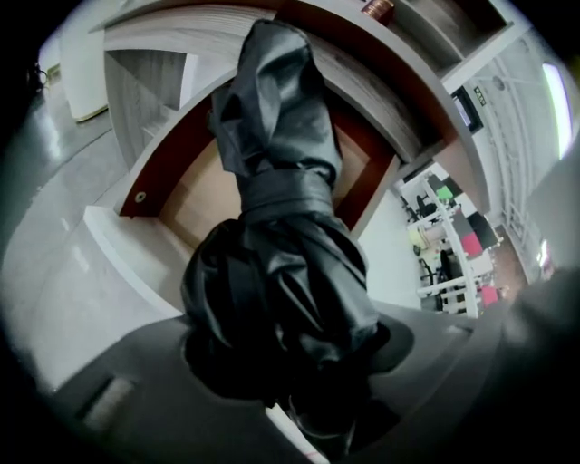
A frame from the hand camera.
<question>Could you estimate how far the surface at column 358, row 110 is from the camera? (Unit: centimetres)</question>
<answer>I'd say 10.2 cm.</answer>
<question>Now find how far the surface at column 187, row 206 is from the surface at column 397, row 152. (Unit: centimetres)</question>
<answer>I get 23.7 cm.</answer>
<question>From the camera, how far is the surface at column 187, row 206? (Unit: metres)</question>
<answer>Maybe 0.126 m.</answer>
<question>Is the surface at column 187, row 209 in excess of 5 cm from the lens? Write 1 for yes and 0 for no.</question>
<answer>1</answer>
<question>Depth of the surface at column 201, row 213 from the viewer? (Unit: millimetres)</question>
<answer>That's 130 mm.</answer>
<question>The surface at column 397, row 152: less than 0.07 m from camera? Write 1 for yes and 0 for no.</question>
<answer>0</answer>
